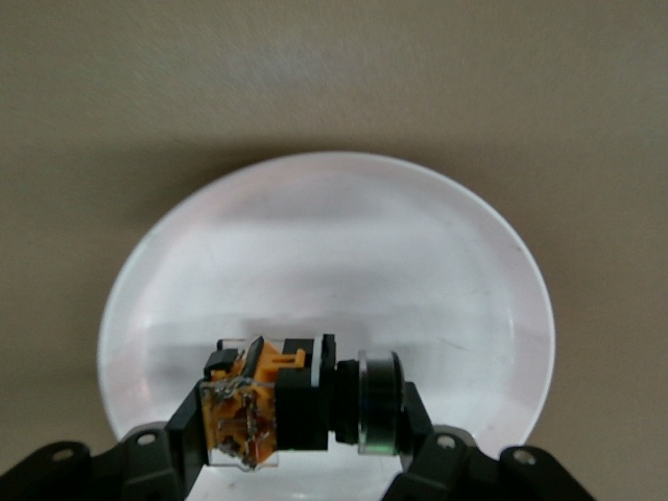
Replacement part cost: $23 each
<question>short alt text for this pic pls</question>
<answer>Gripper with a switch over a white plate</answer>
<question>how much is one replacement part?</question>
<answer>One replacement part costs $23.</answer>
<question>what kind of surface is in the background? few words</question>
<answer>plain tan surface</answer>
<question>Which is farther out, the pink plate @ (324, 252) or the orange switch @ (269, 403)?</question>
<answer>pink plate</answer>
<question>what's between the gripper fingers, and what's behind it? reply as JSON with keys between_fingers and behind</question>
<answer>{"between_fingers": "black and orange switch", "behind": "white plate"}</answer>
